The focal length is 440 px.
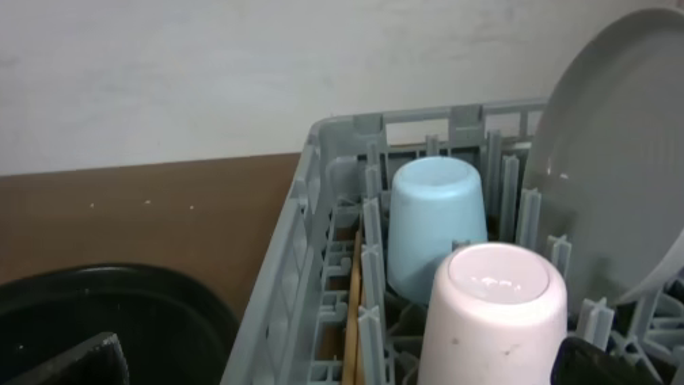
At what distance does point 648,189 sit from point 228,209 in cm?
40.7

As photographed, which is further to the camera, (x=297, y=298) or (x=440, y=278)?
(x=297, y=298)

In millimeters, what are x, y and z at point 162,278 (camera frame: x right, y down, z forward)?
(-159, 76, 384)

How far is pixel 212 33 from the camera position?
573 millimetres

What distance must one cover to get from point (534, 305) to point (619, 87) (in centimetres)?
17.7

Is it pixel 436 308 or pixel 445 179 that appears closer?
pixel 436 308

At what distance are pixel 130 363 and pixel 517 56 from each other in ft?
1.765

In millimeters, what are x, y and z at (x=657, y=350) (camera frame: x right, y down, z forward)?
(188, 94, 263)

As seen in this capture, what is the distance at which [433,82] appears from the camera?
583 millimetres

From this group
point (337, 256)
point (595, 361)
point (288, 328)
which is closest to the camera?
point (595, 361)

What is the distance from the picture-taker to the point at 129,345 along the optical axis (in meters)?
0.337

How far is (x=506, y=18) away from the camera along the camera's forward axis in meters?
0.539

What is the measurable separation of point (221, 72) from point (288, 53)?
0.319ft

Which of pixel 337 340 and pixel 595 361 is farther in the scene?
pixel 337 340

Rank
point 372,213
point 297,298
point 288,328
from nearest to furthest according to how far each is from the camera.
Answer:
point 288,328
point 297,298
point 372,213

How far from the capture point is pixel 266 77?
1.957ft

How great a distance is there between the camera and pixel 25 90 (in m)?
0.632

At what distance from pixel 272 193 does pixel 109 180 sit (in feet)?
0.887

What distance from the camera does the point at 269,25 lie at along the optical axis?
1.847 feet

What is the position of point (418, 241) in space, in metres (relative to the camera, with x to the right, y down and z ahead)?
(0.050, 0.033, 0.290)

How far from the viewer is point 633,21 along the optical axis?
26.1 centimetres

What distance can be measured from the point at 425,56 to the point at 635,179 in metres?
0.358

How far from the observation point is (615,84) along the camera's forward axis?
0.285m
